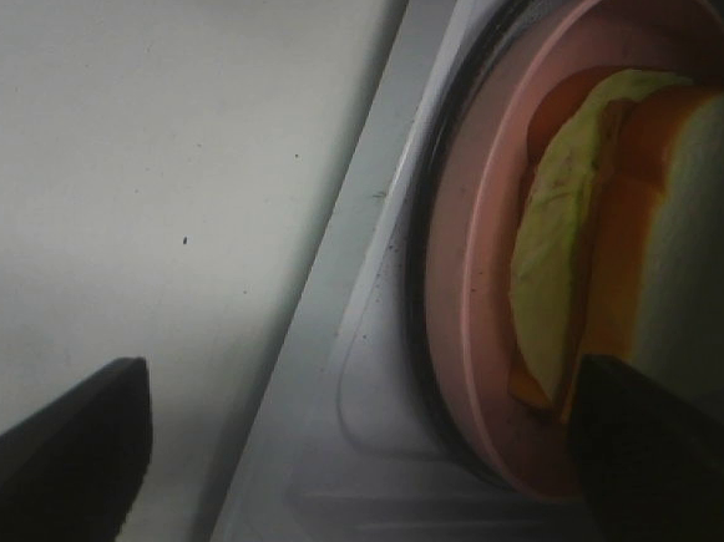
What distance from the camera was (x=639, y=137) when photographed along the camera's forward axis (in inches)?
8.63

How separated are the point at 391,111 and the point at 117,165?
96 millimetres

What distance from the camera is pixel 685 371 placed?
0.253 m

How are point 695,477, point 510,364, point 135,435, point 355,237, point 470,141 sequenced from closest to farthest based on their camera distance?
point 695,477 < point 135,435 < point 470,141 < point 355,237 < point 510,364

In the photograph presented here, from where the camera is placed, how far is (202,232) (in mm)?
227

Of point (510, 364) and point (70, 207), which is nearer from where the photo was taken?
point (70, 207)

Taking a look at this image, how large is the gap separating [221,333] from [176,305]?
2.2 cm

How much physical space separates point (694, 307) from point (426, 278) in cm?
11.6

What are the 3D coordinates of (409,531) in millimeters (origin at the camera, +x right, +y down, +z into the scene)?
(18, 96, 237)

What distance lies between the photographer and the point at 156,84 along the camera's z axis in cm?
20.6

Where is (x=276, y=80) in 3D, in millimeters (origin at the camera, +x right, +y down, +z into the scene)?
(-32, -72, 231)

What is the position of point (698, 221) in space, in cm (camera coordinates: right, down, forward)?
(12.5, -1.9, 23.3)

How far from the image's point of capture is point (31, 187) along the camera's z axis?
19.1 cm

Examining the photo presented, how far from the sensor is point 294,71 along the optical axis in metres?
0.235

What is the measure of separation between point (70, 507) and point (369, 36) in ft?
0.692

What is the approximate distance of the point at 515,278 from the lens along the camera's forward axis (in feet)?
0.745

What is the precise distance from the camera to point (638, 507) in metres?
0.100

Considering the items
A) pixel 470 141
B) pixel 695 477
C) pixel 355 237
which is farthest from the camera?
pixel 355 237

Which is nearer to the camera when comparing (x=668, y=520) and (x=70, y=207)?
(x=668, y=520)

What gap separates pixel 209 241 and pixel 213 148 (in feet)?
0.111

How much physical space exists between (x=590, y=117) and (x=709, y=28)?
0.078 metres

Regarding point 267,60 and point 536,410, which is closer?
point 267,60

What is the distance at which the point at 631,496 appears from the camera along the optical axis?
0.333 ft
